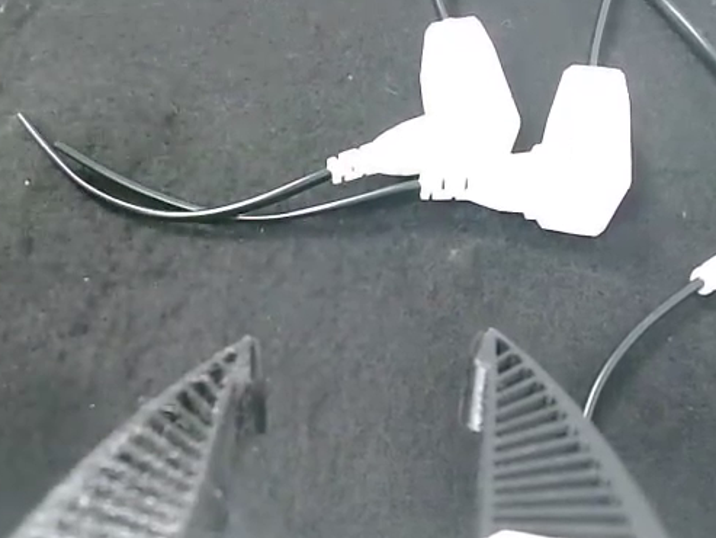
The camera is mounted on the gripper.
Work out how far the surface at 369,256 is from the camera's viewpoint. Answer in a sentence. Along the camera's viewing axis, the surface at 369,256 is 8.3 inches out.
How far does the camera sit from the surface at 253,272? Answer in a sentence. The surface at 253,272 sits 8.2 inches from the camera.
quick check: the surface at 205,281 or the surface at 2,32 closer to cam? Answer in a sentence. The nearer to the camera, of the surface at 205,281 and the surface at 2,32, is the surface at 205,281.
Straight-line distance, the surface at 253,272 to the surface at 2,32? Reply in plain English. Straight-line distance, the surface at 253,272 to the surface at 2,32: 5.7 inches.
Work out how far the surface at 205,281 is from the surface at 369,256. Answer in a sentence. Measured point to point, the surface at 205,281 and the surface at 369,256 are 2.1 inches apart.
